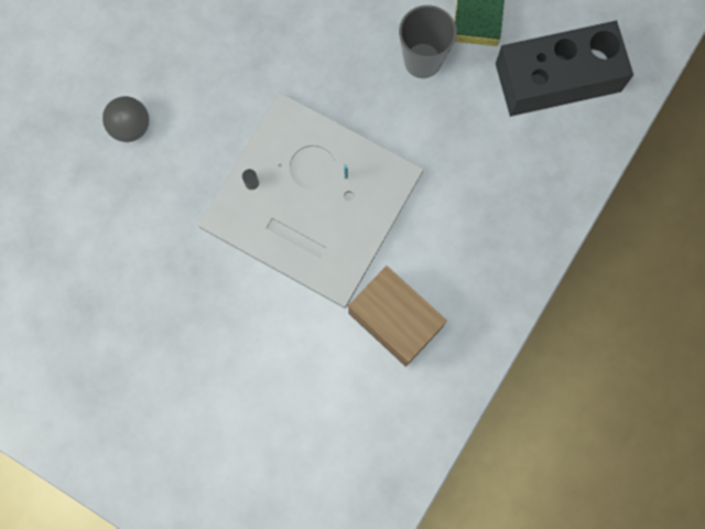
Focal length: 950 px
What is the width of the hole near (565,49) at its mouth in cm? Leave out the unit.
2.7
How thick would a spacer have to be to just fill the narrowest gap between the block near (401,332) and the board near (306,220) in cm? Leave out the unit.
0.6
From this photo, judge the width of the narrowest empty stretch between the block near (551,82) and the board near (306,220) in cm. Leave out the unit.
12.7
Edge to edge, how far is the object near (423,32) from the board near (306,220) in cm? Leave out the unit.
10.0
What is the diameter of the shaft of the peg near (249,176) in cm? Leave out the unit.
1.8
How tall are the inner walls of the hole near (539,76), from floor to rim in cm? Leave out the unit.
1.6
